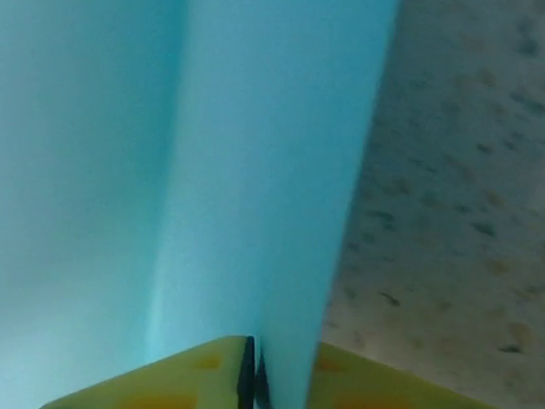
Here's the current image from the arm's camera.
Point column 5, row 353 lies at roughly 0.13 meters from the camera.
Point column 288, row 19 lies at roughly 0.09 meters from the camera.
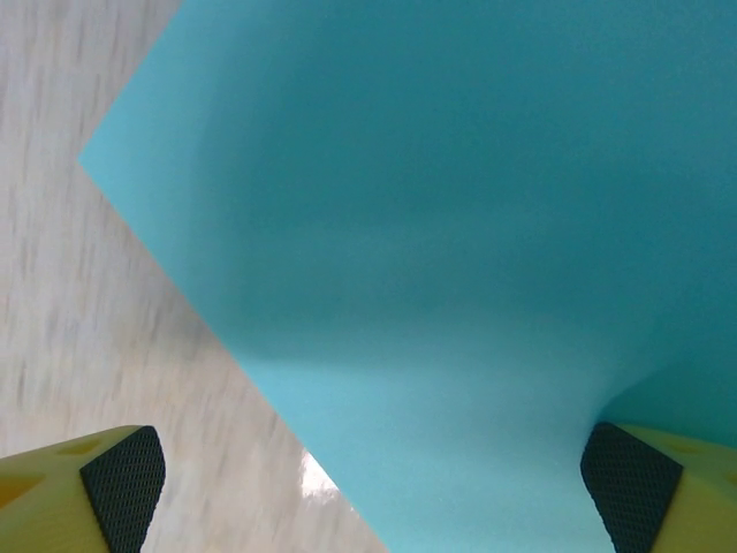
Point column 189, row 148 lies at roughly 0.11 meters from the camera.
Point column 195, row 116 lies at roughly 0.10 meters from the camera.
